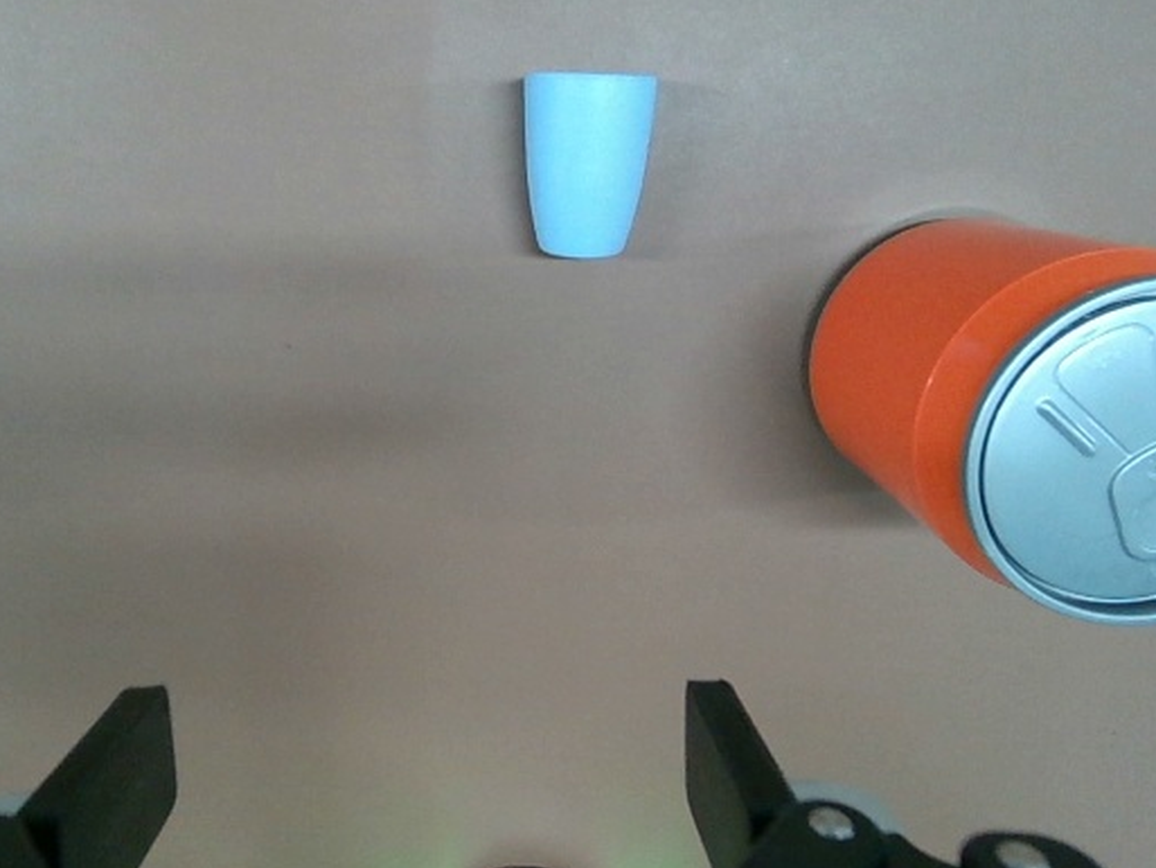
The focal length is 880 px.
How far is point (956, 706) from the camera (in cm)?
64.7
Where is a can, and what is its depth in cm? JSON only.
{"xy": [1006, 373], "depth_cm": 37.9}
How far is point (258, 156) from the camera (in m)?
0.57
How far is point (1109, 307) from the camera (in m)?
0.37
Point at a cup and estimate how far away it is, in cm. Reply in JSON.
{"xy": [589, 120], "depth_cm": 48.7}
